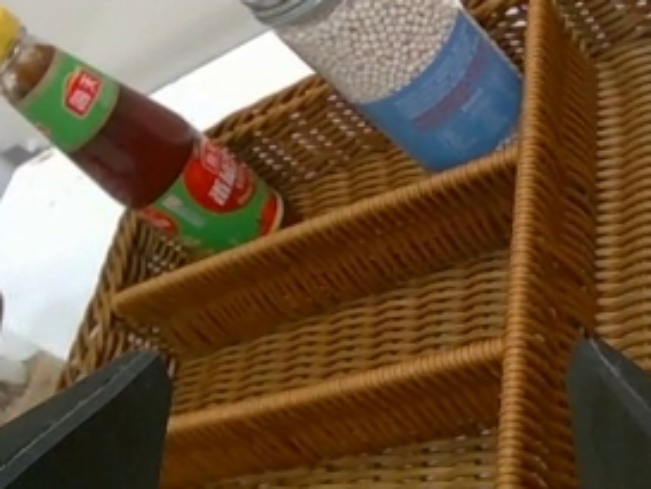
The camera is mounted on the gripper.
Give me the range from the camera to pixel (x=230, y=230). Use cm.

Pixel (x=230, y=230) has a depth from the camera of 48.0 cm.

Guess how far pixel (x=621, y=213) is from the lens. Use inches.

Pixel (x=621, y=213) lies at roughly 14.2 in from the camera.

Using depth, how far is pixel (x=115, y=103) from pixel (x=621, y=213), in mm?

As the crow flies, pixel (x=115, y=103) to pixel (x=621, y=213) is 232 mm.

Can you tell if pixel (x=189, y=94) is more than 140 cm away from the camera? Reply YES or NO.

NO

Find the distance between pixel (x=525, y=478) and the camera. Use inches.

From the viewpoint of this photo, pixel (x=525, y=478) is 10.7 in away.

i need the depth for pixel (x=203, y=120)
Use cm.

Pixel (x=203, y=120) sits 69.7 cm from the camera.

